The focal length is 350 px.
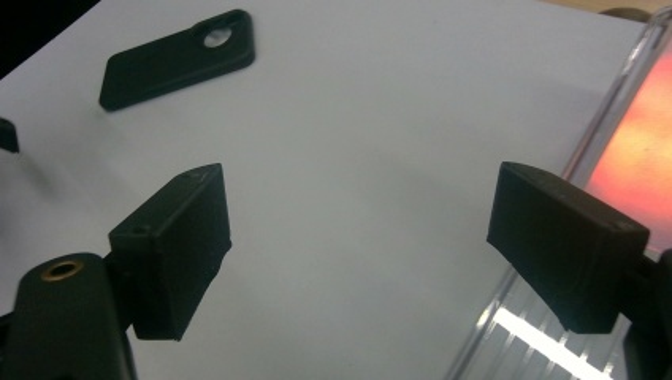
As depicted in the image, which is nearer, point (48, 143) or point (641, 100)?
point (641, 100)

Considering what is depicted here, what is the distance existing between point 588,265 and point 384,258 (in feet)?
0.476

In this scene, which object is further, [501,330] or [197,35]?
[197,35]

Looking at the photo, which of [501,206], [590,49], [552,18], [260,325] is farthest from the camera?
[552,18]

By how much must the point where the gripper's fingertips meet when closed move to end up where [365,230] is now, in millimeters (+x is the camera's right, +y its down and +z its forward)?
(10, 20, 110)

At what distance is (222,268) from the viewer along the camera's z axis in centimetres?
23.4

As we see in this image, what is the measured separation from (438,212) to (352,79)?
0.452 feet

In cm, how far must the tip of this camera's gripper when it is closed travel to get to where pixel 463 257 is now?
11.4

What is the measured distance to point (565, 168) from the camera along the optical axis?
209 millimetres

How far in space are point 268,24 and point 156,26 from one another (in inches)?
5.82

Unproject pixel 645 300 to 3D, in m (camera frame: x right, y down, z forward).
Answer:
(0.056, 0.020, 0.061)

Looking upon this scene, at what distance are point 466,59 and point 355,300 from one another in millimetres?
202

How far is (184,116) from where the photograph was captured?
1.033ft

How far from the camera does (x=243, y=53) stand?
32.0 cm

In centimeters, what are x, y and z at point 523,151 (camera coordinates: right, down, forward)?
(12.2, -2.5, 22.2)

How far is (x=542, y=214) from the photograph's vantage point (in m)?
0.081

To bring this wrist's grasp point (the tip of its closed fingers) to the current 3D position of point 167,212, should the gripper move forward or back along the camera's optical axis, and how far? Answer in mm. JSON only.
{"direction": "back", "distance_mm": 39}

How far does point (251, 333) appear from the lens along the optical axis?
0.686 feet

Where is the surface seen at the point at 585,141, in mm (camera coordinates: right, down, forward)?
(156, -30, 213)

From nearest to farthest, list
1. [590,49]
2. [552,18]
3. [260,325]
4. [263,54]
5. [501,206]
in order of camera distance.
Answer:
[501,206] → [260,325] → [590,49] → [552,18] → [263,54]

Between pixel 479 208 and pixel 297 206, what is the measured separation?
119 millimetres

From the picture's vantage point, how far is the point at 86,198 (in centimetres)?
29.6

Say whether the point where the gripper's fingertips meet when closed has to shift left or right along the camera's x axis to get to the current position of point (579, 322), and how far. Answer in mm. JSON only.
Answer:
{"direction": "right", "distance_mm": 44}

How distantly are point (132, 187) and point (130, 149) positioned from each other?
44 mm

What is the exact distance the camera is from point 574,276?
7.3 centimetres

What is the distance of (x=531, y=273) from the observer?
8.6cm
